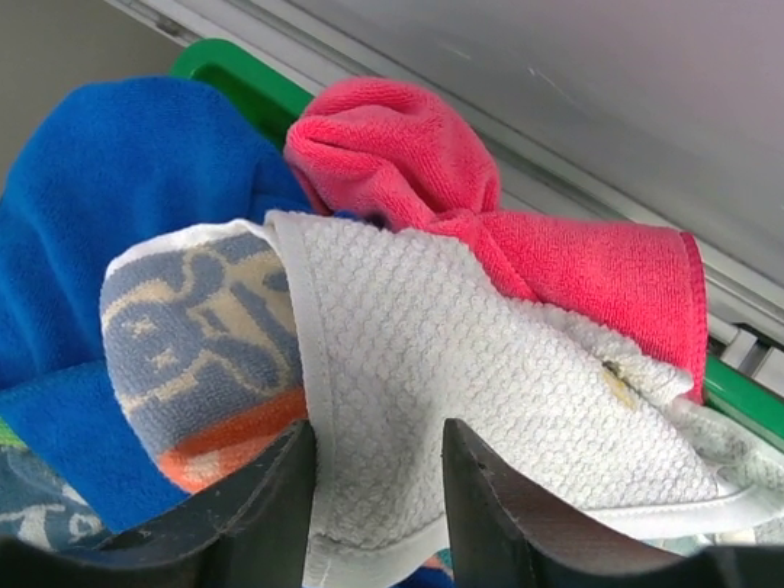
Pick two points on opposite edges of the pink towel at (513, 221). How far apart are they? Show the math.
Actual size ≈ 16.3 cm
Opposite edges: (303, 115), (706, 319)
Size in pixels = sqrt((706 - 303)^2 + (319 - 115)^2) = 452 px
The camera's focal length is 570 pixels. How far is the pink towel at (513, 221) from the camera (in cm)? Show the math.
Depth = focal length * actual size / size in pixels = 570 * 16.3 / 452 = 20.6 cm
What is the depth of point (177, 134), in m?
0.207
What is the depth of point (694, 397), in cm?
22.6
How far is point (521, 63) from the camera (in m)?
0.251
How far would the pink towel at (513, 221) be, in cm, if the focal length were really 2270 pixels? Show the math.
Depth = focal length * actual size / size in pixels = 2270 * 16.3 / 452 = 81.9 cm
